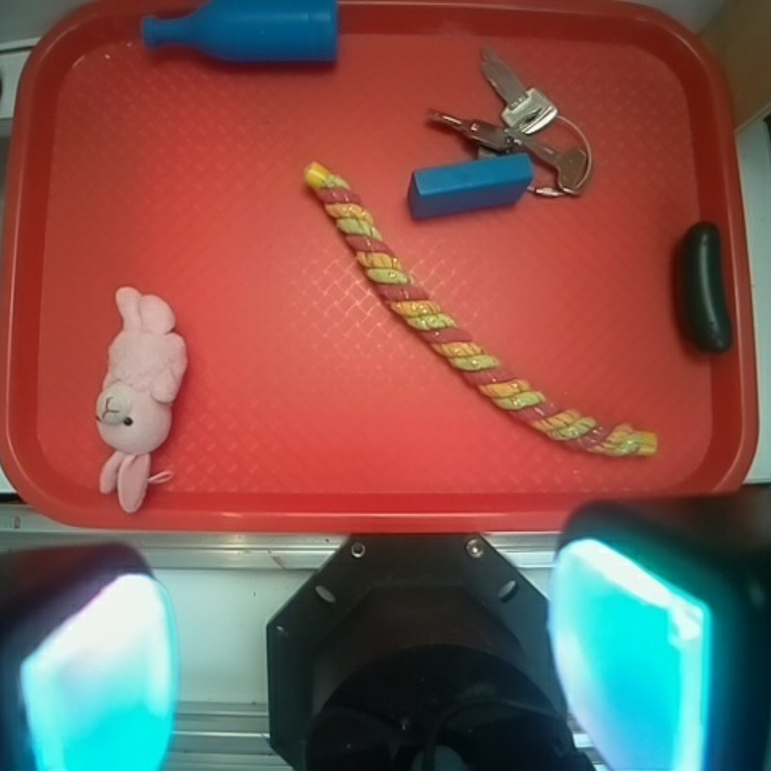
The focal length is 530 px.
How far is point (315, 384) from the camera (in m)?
0.294
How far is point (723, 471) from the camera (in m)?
0.291
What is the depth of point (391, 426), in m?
0.294
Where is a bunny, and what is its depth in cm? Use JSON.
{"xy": [145, 352], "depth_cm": 25.6}
